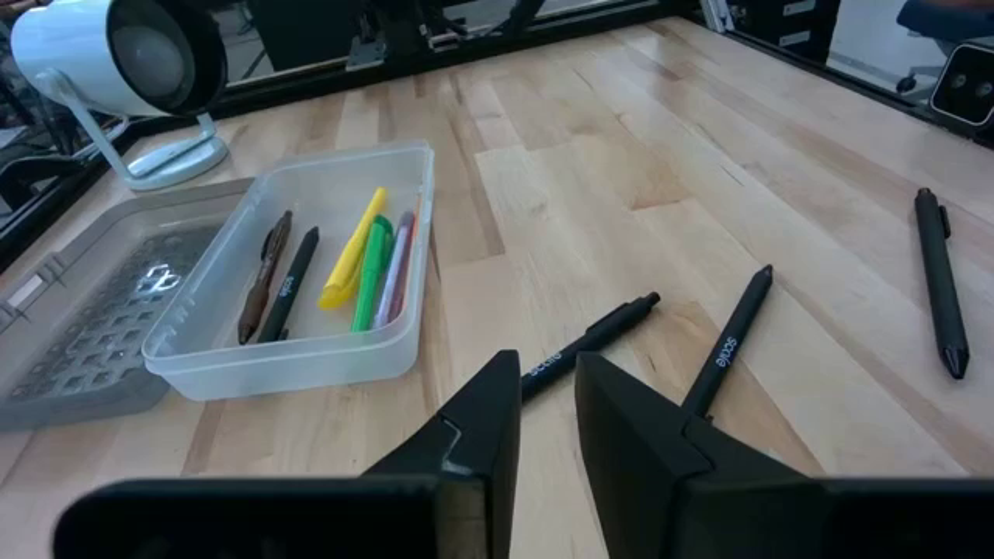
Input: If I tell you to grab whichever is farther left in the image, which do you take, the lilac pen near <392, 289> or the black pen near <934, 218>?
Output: the lilac pen
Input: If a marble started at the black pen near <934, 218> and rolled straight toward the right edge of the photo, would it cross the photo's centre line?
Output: no
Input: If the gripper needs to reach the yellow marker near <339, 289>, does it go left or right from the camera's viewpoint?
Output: left
